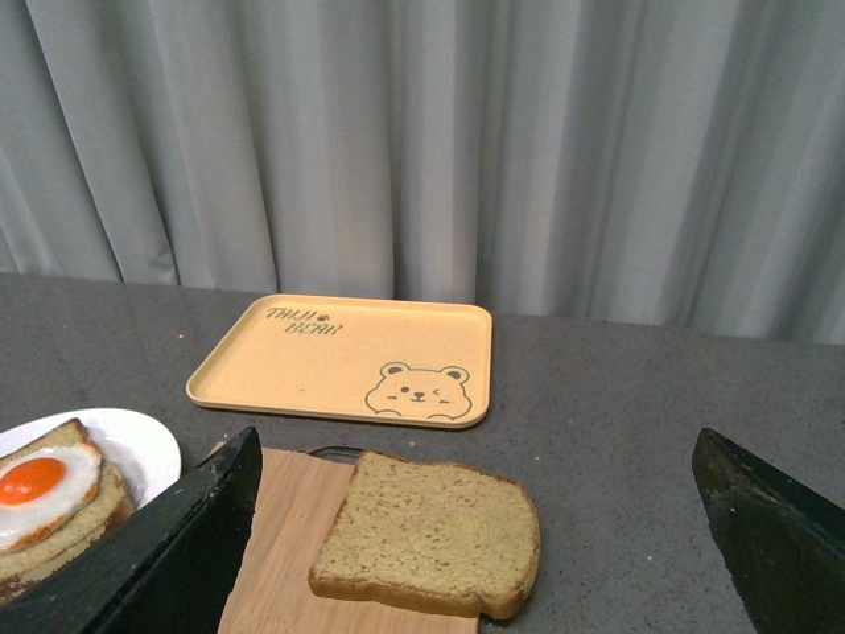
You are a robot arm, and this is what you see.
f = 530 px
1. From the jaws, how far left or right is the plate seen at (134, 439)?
0.260 m left or so.
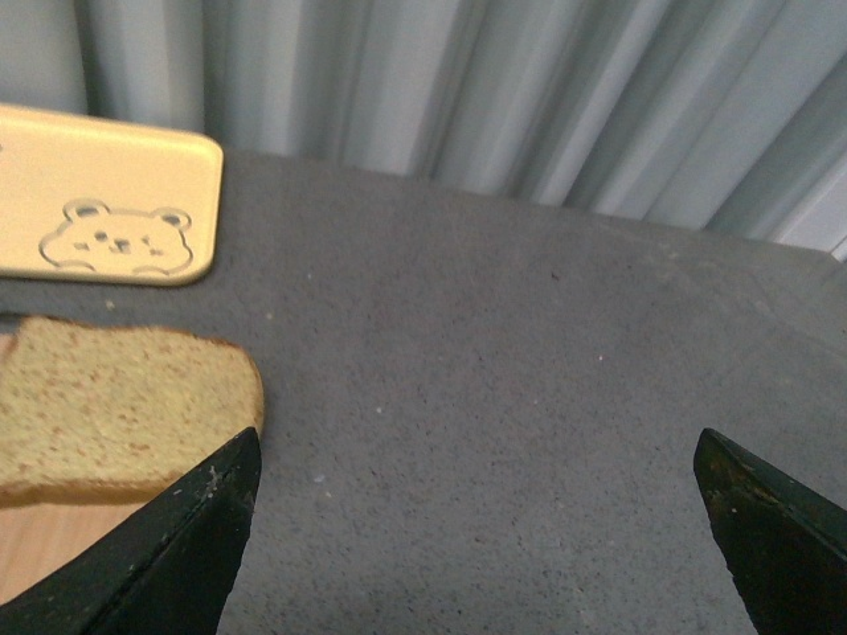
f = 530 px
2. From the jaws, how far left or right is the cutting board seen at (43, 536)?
0.194 m left or so.
